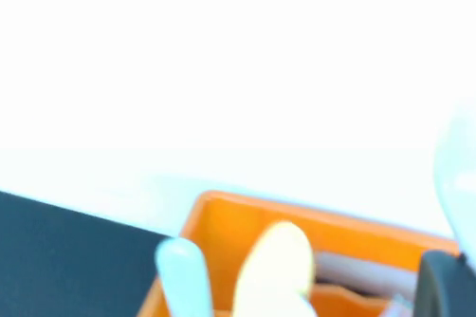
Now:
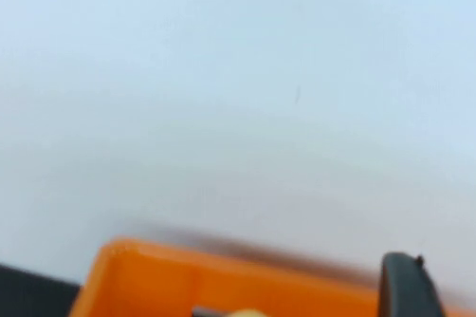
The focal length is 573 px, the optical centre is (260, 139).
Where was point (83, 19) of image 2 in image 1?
[178, 39]
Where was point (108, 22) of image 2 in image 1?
[195, 40]
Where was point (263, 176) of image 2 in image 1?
[316, 152]
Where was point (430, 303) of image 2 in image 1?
on the gripper
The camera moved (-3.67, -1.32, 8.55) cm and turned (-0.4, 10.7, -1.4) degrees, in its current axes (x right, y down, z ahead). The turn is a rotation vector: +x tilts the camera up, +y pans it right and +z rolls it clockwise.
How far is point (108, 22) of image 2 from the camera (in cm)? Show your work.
In image 1: (195, 40)
Lens distortion: small
Corrected for the turn = (195, 40) rotated by (0.4, -10.7, 1.4) degrees = (85, 29)
Shift in x = 85 - 108 = -23 px
Pixels from centre = 85 - 260 = -175 px
Depth = (focal length · move right - pixels from centre · move ahead) / shift = (573 · (-3.67) - (-175) · 8.55) / (-23) = (-2102.91 - (-1496.25)) / (-23) = -606.66 / (-23) = 26.4 cm
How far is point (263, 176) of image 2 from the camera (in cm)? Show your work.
In image 1: (316, 152)
Lens distortion: small
Corrected for the turn = (316, 152) rotated by (0.4, -10.7, 1.4) degrees = (208, 148)
Shift in x = 208 - 263 = -55 px
Pixels from centre = 208 - 260 = -52 px
Depth = (focal length · move right - pixels from centre · move ahead) / shift = (573 · (-3.67) - (-52) · 8.55) / (-55) = (-2102.91 - (-444.6)) / (-55) = -1658.31 / (-55) = 30.2 cm
